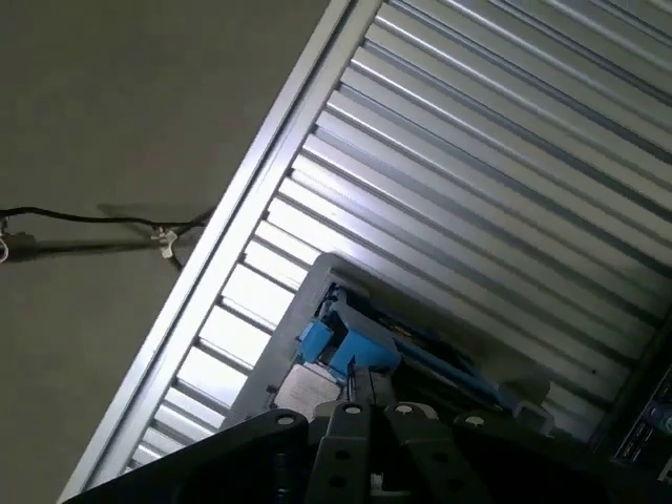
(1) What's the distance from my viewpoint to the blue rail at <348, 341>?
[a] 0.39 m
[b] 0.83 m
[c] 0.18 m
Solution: c
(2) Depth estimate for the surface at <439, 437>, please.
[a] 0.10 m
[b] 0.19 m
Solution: a
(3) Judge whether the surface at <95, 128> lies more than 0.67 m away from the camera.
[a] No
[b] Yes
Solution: b
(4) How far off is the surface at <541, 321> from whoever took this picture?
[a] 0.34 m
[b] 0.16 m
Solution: a
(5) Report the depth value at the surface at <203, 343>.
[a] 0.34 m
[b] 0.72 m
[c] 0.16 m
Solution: a
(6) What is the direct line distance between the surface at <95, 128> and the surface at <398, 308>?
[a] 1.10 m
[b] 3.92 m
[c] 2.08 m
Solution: a
